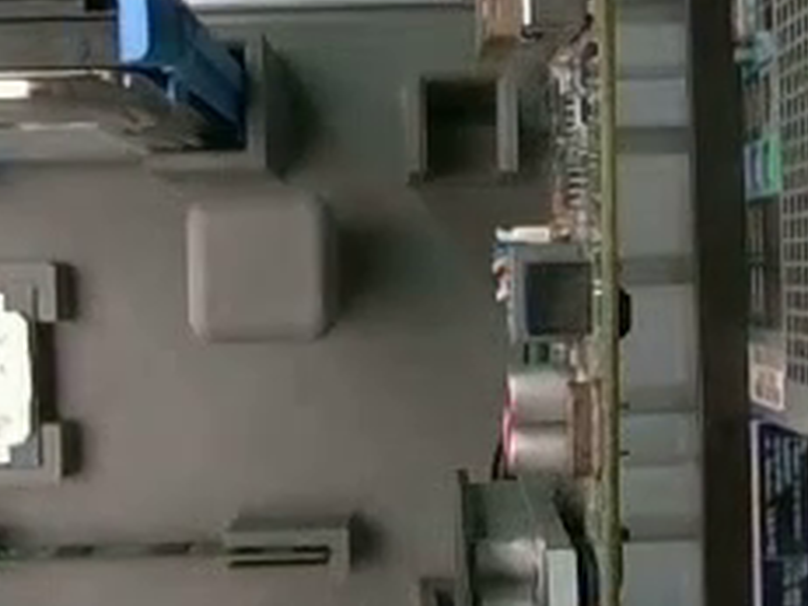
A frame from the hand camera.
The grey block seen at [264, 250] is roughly 0.029 m across.
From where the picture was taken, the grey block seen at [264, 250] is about 0.276 m away.
